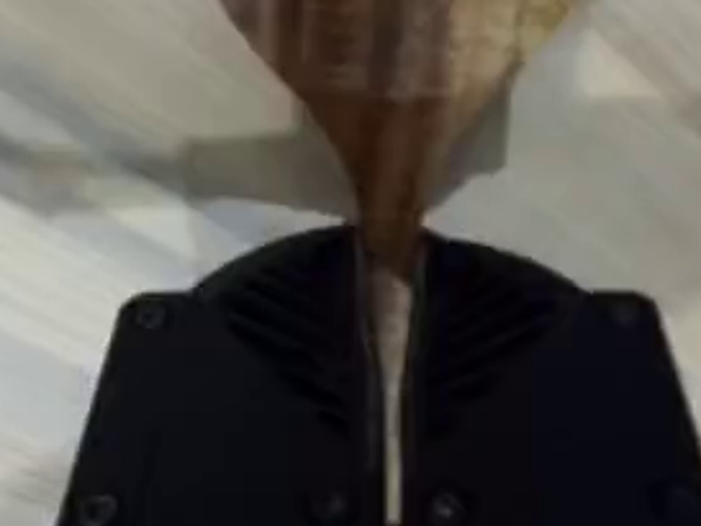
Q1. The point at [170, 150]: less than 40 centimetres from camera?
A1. yes

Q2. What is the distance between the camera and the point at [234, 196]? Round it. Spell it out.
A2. twenty-one centimetres

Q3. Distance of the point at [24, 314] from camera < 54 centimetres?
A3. yes

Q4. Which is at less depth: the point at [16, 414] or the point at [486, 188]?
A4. the point at [486, 188]

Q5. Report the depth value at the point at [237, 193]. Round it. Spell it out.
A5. twenty-one centimetres

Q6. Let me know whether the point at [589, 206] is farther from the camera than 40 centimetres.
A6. no

